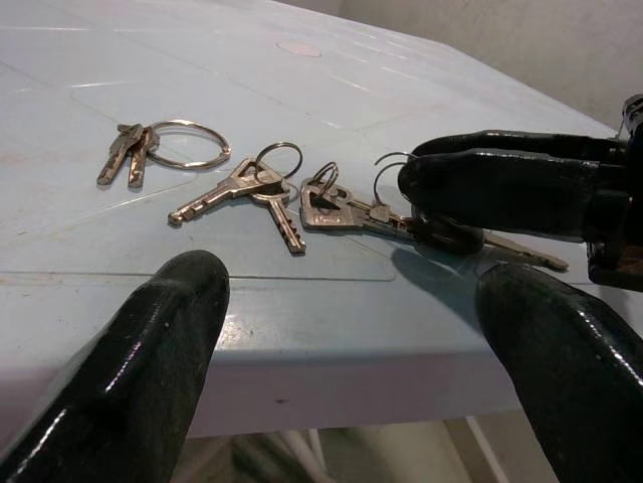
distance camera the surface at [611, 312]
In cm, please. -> approximately 7.2 cm
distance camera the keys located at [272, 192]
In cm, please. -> approximately 17.8 cm
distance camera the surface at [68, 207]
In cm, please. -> approximately 13.8 cm
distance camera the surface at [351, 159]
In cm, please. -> approximately 22.3 cm
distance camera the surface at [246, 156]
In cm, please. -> approximately 19.9 cm
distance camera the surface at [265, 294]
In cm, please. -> approximately 12.9 cm
